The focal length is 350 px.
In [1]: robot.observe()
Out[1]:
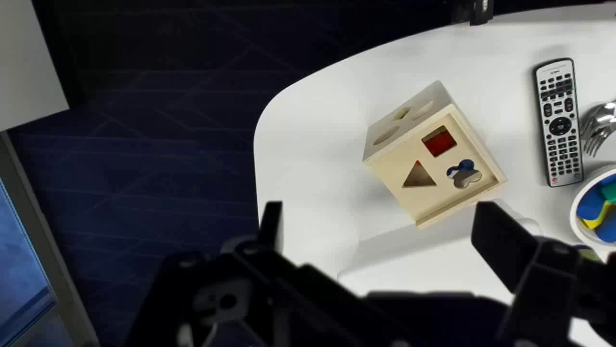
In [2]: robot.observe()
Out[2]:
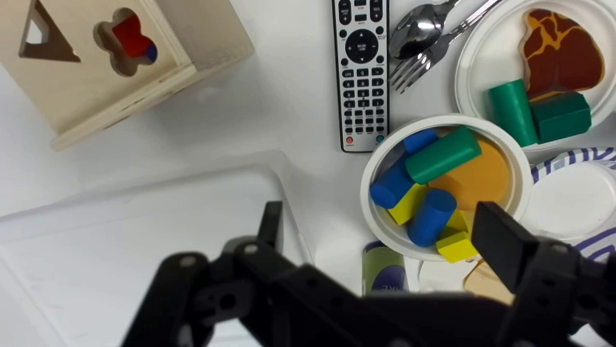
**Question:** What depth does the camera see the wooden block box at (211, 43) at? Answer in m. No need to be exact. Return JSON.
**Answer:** {"estimate_m": 0.3}

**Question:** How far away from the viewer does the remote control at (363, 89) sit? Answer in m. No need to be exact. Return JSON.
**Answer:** {"estimate_m": 0.3}

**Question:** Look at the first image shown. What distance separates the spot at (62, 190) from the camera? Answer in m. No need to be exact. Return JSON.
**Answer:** {"estimate_m": 2.0}

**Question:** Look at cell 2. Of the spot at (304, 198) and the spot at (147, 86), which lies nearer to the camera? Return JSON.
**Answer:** {"estimate": "spot at (147, 86)"}

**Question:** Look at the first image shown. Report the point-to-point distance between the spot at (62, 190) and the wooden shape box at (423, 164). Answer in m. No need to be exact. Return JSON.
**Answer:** {"estimate_m": 2.1}

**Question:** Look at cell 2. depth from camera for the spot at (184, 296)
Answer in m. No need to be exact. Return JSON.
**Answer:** {"estimate_m": 0.1}

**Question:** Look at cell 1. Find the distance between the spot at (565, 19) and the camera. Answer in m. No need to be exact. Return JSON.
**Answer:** {"estimate_m": 0.5}

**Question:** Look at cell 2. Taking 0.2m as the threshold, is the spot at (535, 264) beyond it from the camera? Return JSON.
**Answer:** {"estimate": false}

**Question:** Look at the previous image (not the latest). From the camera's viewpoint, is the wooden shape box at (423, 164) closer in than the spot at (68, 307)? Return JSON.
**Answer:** {"estimate": true}

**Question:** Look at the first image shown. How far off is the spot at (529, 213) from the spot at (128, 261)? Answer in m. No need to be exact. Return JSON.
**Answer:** {"estimate_m": 2.1}

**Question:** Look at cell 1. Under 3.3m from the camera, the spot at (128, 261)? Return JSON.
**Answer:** {"estimate": true}

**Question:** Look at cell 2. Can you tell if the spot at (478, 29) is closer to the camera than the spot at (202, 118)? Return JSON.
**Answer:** {"estimate": true}

